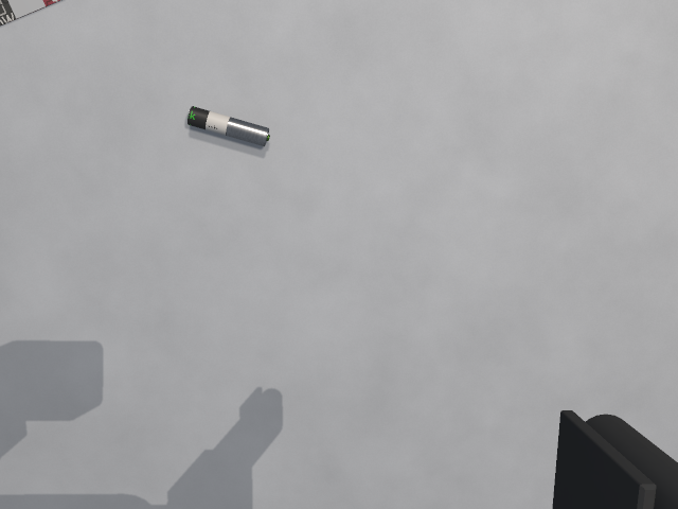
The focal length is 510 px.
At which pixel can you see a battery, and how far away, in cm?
(228, 126), 27.4 cm

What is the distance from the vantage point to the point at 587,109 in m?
0.30

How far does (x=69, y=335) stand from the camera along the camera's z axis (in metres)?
0.30

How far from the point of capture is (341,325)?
1.023ft

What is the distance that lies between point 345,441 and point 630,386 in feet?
0.60

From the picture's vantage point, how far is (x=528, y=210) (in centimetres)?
31.0

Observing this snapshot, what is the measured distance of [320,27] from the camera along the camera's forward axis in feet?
0.92

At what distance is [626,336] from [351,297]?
175 millimetres

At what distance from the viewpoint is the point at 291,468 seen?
0.33 meters

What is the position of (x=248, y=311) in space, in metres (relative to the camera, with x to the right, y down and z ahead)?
(-0.055, 0.034, 0.305)

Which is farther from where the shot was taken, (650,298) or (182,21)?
(650,298)

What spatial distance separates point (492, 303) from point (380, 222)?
8.6cm

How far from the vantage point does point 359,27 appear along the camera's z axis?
28.2 centimetres

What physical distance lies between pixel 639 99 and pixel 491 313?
148 mm

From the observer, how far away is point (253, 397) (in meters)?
0.32

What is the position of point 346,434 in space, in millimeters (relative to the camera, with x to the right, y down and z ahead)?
(5, 114, 325)
